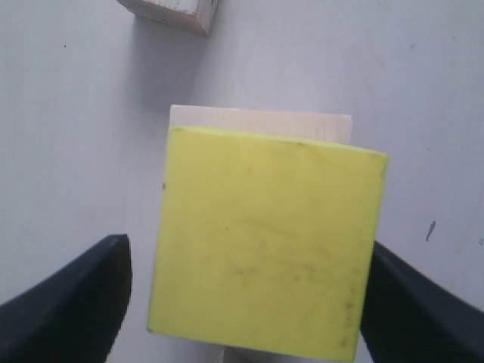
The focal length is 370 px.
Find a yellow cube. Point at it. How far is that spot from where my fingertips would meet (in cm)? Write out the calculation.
Where the fingertips would meet: at (245, 263), depth ≈ 12.0 cm
Yellow cube: at (269, 217), depth ≈ 10.2 cm
Ahead = object depth - fingertip depth = 10.2 - 12.0 = -1.8 cm
Right of the fingertips ≈ 0.6 cm
Down from the fingertips ≈ -1.7 cm
Straight-line distance = sqrt(ahead^2 + right^2 + down^2) = sqrt((-1.8)^2 + 0.6^2 + (-1.7)^2) = 2.5 cm
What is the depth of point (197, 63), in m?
0.235
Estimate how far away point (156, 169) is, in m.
0.244
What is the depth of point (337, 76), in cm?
23.2
